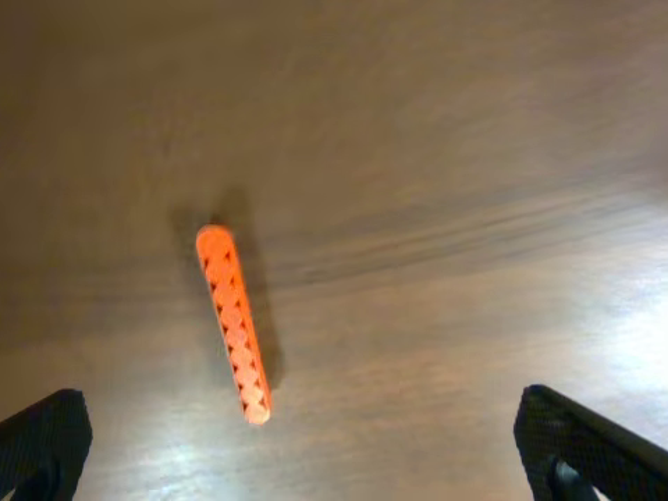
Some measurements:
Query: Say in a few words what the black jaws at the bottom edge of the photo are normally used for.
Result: Gripping and picking up objects
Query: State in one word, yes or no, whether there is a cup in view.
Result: No
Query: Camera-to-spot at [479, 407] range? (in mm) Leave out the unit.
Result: 285
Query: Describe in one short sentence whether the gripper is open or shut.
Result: The gripper is open.
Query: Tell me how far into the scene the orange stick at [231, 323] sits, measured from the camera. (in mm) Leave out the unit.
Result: 242
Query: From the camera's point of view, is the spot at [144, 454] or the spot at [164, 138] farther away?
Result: spot at [144, 454]
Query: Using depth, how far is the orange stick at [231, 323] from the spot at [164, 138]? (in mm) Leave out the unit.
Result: 107
